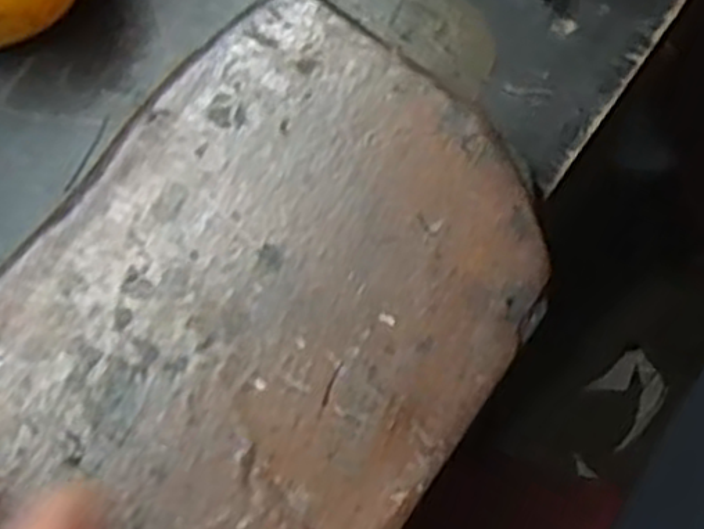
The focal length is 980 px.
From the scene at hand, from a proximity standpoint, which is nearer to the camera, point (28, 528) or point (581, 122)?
point (28, 528)

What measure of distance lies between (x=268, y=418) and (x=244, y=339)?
1.18 inches

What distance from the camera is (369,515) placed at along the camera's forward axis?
343 mm

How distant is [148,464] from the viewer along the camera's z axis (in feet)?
1.177

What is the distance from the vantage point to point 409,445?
1.136 feet

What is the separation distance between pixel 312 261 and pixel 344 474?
0.078 m

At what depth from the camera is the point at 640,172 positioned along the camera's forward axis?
1052 mm

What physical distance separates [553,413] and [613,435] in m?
0.073

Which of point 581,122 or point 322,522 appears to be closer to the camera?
point 322,522

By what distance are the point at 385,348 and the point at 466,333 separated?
29 millimetres

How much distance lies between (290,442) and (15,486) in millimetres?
95

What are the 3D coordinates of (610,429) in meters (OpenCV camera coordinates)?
(0.291, 0.187, 1.078)

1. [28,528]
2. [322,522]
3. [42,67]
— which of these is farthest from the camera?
[42,67]

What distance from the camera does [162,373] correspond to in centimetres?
36.7

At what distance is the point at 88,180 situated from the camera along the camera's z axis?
0.394m

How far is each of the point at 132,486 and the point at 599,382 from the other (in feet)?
2.654

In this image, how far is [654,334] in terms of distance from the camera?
3.550 ft

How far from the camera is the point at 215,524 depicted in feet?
1.152

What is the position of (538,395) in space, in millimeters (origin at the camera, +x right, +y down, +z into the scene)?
(209, 146, 1079)

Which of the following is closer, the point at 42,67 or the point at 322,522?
the point at 322,522

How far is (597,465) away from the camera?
1.067m

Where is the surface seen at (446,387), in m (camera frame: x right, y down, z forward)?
(0.035, 0.044, 0.350)

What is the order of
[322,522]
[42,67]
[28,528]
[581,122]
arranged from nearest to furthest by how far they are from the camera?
[28,528] < [322,522] < [581,122] < [42,67]
